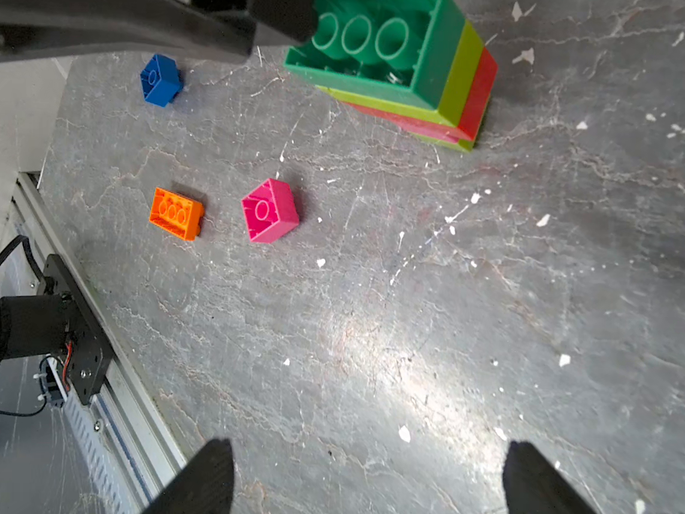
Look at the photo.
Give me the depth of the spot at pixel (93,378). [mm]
453
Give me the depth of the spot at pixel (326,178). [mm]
278
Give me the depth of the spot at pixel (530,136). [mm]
194
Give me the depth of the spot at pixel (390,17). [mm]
139
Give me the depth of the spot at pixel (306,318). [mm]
285
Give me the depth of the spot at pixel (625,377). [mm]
169
